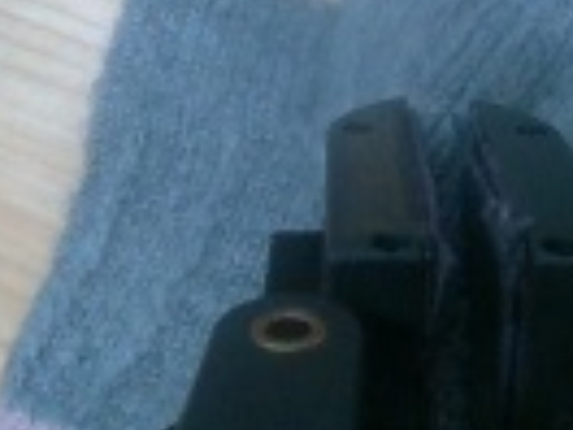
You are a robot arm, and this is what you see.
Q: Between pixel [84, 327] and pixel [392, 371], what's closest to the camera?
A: Pixel [392, 371].
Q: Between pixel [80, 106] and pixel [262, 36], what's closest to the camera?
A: Pixel [262, 36].
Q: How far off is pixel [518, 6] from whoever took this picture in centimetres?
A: 10.0 centimeters.
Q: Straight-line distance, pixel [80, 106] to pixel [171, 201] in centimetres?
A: 5.9 centimeters.
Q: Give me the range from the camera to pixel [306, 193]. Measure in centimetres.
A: 10.0 centimeters.
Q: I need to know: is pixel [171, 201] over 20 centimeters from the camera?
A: Nope.
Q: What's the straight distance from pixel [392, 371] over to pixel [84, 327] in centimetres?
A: 4.0 centimeters.
